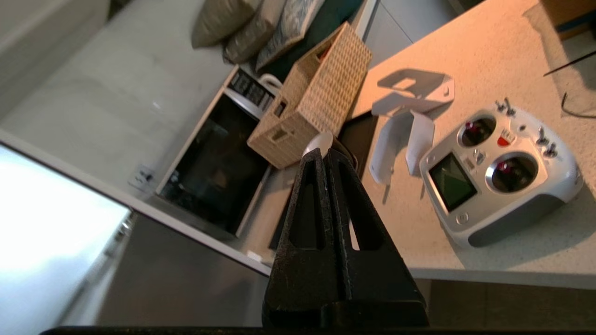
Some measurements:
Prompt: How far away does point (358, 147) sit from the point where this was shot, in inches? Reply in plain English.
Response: The distance from the camera to point (358, 147) is 29 inches.

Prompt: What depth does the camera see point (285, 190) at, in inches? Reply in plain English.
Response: Point (285, 190) lies at roughly 38 inches from the camera.

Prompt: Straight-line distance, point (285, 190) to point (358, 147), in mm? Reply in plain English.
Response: The actual distance between point (285, 190) and point (358, 147) is close to 312 millimetres.

